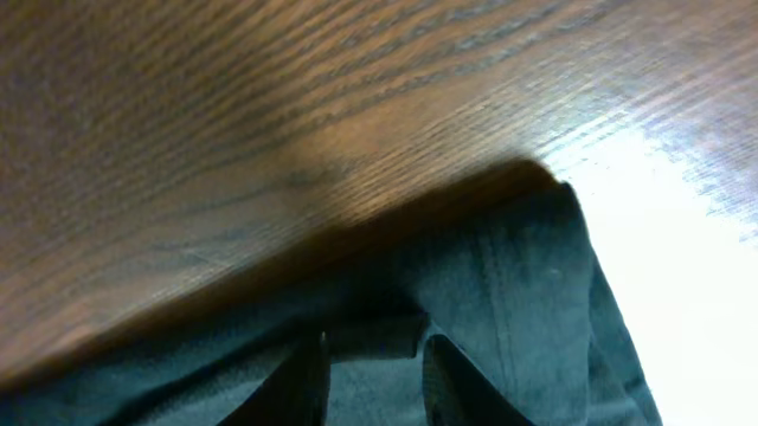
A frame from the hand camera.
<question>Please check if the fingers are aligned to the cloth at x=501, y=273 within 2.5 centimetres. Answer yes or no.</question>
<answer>no</answer>
